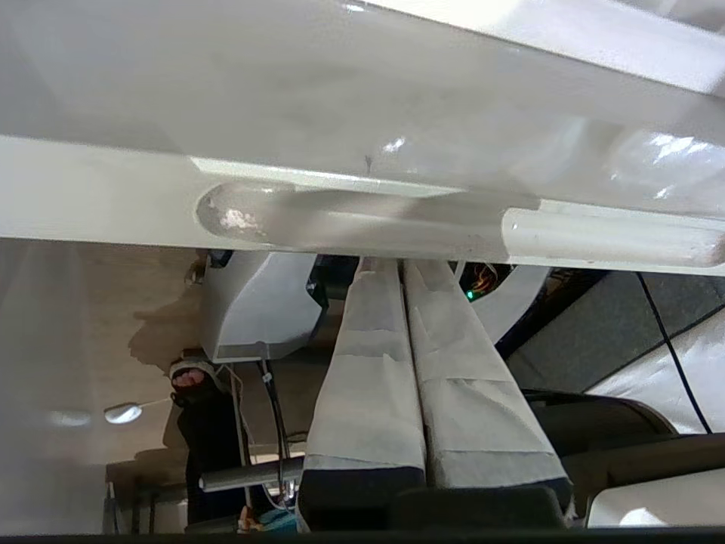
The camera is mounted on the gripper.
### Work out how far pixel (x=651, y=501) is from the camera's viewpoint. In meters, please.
0.299 m

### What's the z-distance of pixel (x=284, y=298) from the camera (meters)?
0.732 m

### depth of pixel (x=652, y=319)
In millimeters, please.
1055 mm

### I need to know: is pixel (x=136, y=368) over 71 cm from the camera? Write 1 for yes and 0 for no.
1

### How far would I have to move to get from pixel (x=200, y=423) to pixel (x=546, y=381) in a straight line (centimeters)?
90.7 cm

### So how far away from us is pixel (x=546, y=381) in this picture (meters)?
1.267 m

